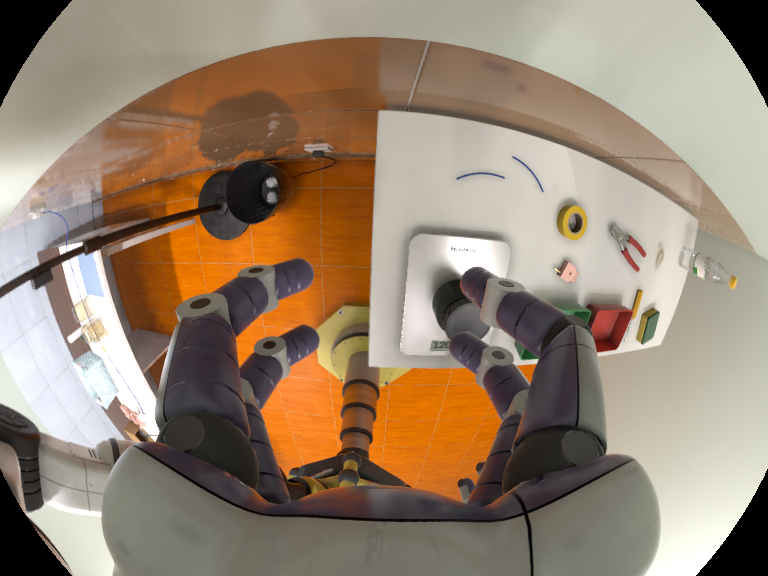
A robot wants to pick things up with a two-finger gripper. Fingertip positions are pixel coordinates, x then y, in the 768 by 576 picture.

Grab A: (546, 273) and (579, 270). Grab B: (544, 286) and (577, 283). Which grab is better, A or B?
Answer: A

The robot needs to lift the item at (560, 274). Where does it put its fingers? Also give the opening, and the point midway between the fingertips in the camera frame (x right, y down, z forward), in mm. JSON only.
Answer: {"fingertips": [[556, 282], [571, 258]], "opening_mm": 55, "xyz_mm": [340, -33, 399]}

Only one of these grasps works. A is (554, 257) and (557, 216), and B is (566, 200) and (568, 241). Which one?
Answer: B

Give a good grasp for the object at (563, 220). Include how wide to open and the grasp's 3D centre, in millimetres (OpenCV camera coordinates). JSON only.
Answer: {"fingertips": [[565, 243], [574, 199]], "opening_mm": 82, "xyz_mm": [333, -119, 362]}

